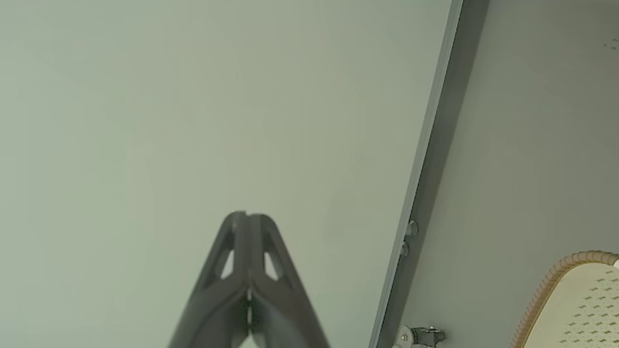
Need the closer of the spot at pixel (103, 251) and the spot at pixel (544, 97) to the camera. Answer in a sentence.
Depth-wise, of the spot at pixel (103, 251) and the spot at pixel (544, 97), the nearer is the spot at pixel (544, 97).
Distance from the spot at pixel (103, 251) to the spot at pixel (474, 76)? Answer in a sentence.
Measured point to point, the spot at pixel (474, 76) and the spot at pixel (103, 251) are 79.4 cm apart.
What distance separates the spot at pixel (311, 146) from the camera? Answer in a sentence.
The distance between the lens and the spot at pixel (311, 146) is 80.7 cm.
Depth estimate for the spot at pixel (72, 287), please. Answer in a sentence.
By my estimate, the spot at pixel (72, 287) is 82.1 cm from the camera.
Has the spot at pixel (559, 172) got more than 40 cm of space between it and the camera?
Yes
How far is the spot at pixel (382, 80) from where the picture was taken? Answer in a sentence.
In camera coordinates, the spot at pixel (382, 80) has a depth of 77.9 cm.
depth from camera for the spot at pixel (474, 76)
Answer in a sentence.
The picture puts the spot at pixel (474, 76) at a depth of 82.3 cm.
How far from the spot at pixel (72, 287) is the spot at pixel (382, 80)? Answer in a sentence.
The distance of the spot at pixel (382, 80) from the spot at pixel (72, 287) is about 75.6 cm.
